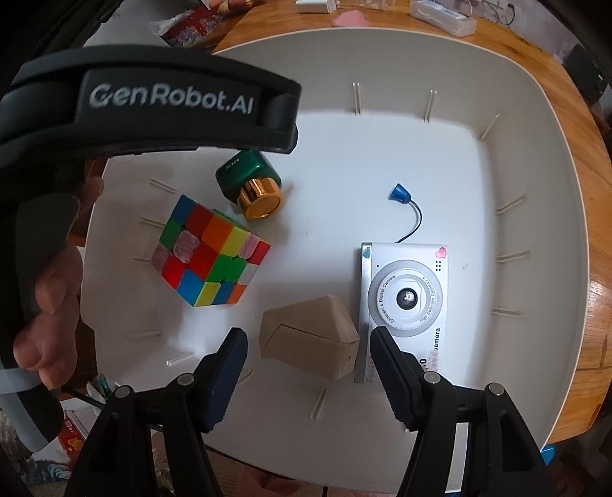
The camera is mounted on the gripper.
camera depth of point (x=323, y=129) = 16.6 centimetres.
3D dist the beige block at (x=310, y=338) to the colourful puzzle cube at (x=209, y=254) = 7.2 centimetres.
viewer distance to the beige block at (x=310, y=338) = 12.7 centimetres.
